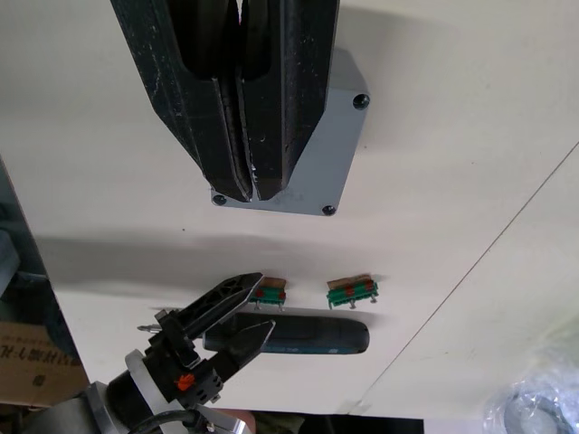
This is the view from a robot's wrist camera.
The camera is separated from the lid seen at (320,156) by 7.2 in.
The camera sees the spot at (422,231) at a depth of 11.5 in.
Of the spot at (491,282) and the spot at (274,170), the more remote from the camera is the spot at (491,282).
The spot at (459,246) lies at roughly 12.0 in from the camera.
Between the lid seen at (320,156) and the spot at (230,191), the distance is 4.2 in.
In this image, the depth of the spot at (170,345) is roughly 10.6 in.
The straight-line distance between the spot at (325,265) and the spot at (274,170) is 9.9 in.
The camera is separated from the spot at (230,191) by 3.2 in.
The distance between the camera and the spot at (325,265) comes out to 12.5 in.
